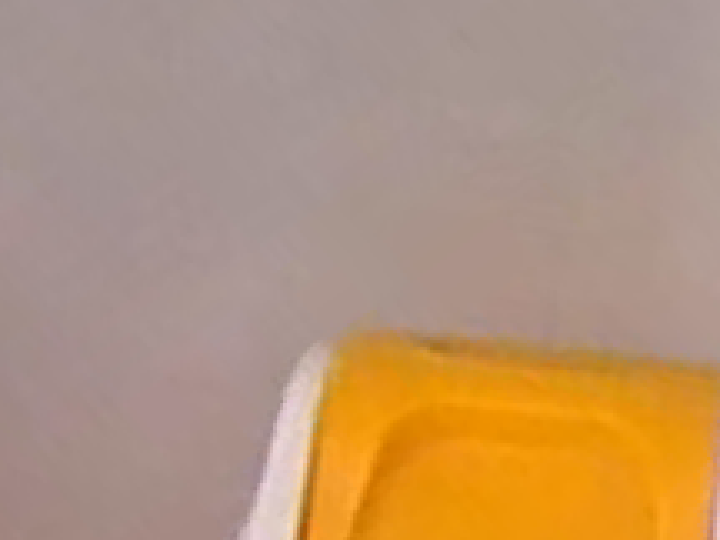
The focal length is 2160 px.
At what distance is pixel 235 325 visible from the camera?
3.548ft

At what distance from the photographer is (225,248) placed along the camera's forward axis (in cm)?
104.3

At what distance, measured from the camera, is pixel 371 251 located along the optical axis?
1.047 metres

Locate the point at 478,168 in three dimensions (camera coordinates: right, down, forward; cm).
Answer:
(5.6, -4.9, 103.9)

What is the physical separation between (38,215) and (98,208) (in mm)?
30

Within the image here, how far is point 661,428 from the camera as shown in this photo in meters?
0.840

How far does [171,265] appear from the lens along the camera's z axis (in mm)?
1049

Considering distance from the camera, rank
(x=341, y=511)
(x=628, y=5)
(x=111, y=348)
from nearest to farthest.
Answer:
(x=341, y=511)
(x=628, y=5)
(x=111, y=348)

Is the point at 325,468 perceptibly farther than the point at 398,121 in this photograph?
No

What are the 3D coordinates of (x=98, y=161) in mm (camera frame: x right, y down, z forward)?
(-122, -51, 1002)

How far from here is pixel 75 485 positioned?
1.152 m

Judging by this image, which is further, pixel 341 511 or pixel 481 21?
pixel 481 21

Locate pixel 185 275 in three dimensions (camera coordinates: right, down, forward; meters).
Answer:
(-0.085, 0.002, 1.052)

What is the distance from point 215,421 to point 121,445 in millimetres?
51

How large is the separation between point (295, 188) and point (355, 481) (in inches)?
9.40

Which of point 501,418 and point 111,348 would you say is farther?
point 111,348

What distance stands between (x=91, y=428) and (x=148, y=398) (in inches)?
1.48

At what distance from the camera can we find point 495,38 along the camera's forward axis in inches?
38.62

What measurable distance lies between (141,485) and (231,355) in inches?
3.94

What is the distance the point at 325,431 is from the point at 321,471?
0.051ft

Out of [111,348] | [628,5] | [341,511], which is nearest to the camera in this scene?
[341,511]

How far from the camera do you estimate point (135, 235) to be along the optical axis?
40.64 inches

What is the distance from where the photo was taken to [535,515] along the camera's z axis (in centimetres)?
83.0
